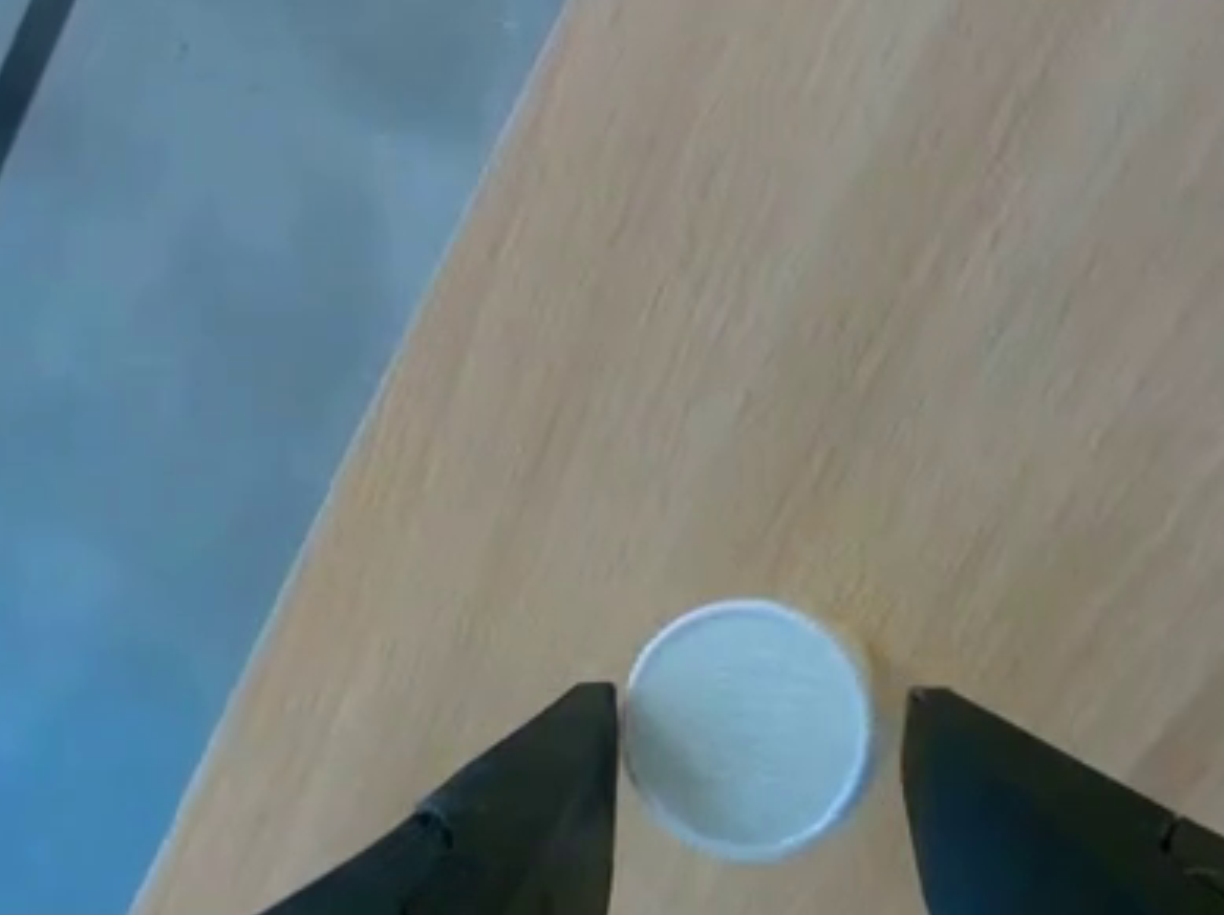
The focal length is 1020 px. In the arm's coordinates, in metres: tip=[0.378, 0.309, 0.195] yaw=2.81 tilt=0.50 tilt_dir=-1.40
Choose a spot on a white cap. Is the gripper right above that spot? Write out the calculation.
White cap: pixel (753, 721)
Where the gripper would land: (780, 736)
Gap right in the image: about -0.001 m
Gap up in the image: about 0.003 m
Image right, in the arm's axes = (cos(yaw), sin(yaw)) = (cos(2.81), sin(2.81)) = (-0.946, 0.326)
Image up, in the arm's axes = (-sin(yaw), cos(yaw)) = (-0.326, -0.946)
Move = gap right * image right + gap up * image up = -0.001 * (-0.946, 0.326) + 0.003 * (-0.326, -0.946) = (0.000, -0.003) m
New position = tip + move = (0.378, 0.309) + (0.000, -0.003) = (0.378, 0.306) m
Length of the move = sqrt(0.000^2 + (-0.003)^2) = 0.003 m
Lined up (within 0.02 m)? 0.003 < 0.02, so yes
